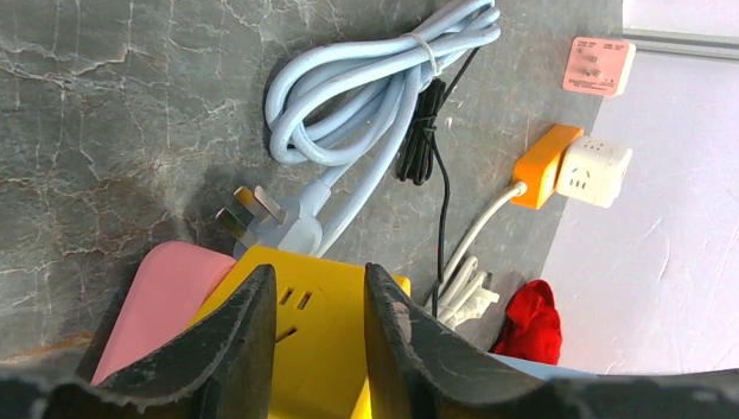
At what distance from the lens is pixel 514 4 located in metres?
0.42

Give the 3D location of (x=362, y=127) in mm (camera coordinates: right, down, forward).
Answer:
(-4, -39, 244)

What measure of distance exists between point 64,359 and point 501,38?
374mm

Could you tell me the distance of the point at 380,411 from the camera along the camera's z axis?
0.325 ft

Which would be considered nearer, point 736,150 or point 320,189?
point 320,189

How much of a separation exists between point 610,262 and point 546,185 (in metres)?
0.40

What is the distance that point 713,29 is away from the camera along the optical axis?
84.9 cm

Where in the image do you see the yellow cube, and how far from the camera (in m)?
(318, 336), 0.145 m

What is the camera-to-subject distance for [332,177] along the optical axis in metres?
0.22

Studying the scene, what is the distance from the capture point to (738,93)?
0.86 meters

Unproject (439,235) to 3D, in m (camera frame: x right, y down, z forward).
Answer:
(0.055, 0.021, 0.418)

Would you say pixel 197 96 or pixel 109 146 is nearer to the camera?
pixel 109 146

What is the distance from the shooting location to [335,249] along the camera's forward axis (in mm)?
288

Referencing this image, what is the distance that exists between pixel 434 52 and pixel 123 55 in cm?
14.7

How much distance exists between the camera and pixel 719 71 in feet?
2.88

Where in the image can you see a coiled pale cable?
(360, 99)

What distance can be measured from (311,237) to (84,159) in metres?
0.09

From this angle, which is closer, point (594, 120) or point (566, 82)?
point (566, 82)

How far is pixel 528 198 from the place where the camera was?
1.825ft
